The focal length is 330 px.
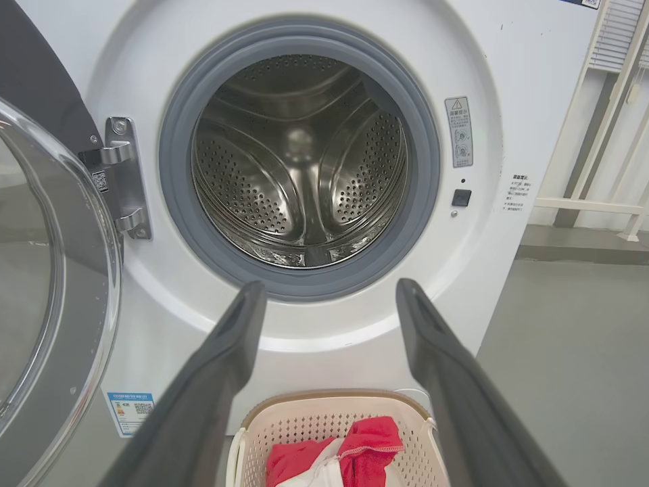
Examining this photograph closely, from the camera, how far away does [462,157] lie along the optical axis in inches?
15.61

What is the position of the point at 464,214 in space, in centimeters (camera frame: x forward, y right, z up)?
(42.6, 18.3, 3.7)

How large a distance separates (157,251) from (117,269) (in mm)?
158

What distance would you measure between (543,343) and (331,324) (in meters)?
0.858

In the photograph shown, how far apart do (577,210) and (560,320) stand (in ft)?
1.895

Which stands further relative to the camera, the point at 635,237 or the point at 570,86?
the point at 635,237

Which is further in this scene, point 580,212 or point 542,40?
point 580,212

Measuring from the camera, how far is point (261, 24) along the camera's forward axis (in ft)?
1.052

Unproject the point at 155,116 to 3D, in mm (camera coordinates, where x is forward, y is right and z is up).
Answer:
(350, -177, 133)

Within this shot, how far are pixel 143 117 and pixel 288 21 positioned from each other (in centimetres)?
17.7

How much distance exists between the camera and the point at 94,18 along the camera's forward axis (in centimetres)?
29.9

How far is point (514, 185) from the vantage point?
1.243ft

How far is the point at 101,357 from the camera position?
27.2 cm

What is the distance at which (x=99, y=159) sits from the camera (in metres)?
0.331

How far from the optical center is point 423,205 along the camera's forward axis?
0.422m

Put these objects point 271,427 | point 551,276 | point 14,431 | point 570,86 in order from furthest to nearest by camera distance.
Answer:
point 551,276
point 271,427
point 570,86
point 14,431

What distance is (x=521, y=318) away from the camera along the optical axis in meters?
1.080

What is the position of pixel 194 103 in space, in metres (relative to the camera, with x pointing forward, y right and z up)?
(0.343, -0.133, 0.144)

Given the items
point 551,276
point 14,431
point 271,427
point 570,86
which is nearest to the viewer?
point 14,431

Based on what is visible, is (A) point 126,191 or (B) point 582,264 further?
(B) point 582,264

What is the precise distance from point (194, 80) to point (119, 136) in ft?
0.338

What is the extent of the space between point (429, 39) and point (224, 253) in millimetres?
329

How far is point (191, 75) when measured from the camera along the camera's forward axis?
1.090 ft
